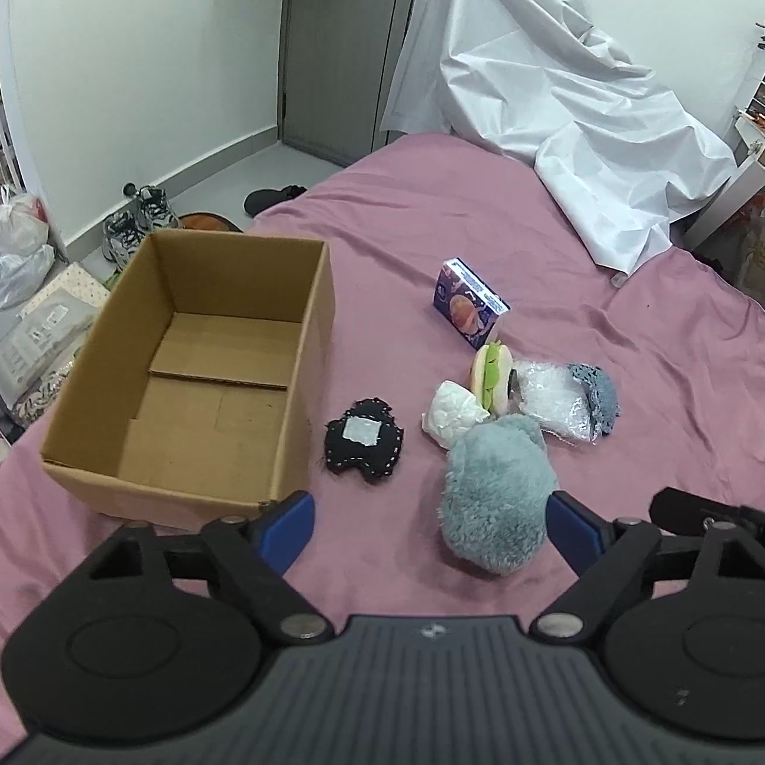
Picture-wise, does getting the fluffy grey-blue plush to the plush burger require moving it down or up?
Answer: up
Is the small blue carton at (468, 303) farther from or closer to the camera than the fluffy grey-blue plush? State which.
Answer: farther
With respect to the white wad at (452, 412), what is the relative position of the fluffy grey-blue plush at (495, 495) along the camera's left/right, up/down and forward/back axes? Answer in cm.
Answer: 2.1cm right, 4.3cm down, 7.2cm back
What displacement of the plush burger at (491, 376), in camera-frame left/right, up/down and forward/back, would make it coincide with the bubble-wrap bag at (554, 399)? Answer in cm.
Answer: 5.0cm right, 1.7cm down, 1.1cm forward
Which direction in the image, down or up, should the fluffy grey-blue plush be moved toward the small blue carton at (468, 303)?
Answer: up
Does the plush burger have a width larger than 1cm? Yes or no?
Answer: yes
